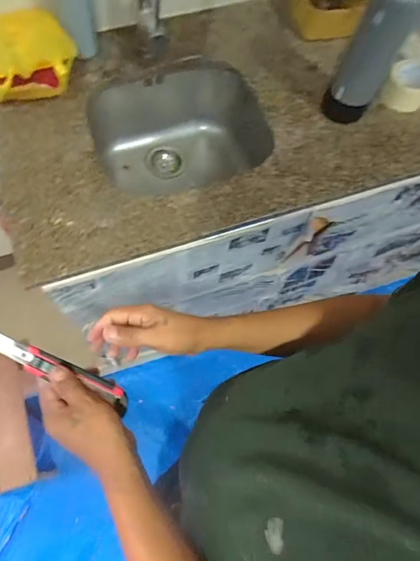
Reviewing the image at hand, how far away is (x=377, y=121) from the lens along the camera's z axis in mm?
834

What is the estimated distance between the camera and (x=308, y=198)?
74.4 cm

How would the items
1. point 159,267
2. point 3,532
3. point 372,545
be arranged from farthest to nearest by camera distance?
point 3,532, point 159,267, point 372,545

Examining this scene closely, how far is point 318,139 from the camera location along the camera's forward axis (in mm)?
808

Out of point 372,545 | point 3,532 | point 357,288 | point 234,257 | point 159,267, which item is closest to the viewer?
point 372,545

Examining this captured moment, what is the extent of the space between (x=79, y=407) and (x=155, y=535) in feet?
0.492

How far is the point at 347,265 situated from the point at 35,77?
3.500ft

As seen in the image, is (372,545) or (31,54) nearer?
(372,545)

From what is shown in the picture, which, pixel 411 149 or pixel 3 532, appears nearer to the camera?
pixel 411 149

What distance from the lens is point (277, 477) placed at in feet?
0.821

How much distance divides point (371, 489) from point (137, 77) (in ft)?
3.075

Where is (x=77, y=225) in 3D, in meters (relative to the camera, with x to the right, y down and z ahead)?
(-0.256, -0.102, 0.679)

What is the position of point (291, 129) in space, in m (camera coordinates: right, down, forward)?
(0.165, -0.314, 0.813)

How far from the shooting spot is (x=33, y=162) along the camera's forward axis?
2.376ft

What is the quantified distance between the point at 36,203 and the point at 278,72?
0.620m

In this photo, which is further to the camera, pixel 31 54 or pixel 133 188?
pixel 133 188

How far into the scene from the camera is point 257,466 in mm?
276

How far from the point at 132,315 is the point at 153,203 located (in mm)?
338

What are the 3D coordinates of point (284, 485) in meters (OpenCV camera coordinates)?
(0.050, 0.142, 0.242)

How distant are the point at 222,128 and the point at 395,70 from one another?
419 millimetres

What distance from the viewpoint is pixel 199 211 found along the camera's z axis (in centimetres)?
71.8

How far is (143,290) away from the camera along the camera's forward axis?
2.862ft

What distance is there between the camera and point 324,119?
824 millimetres
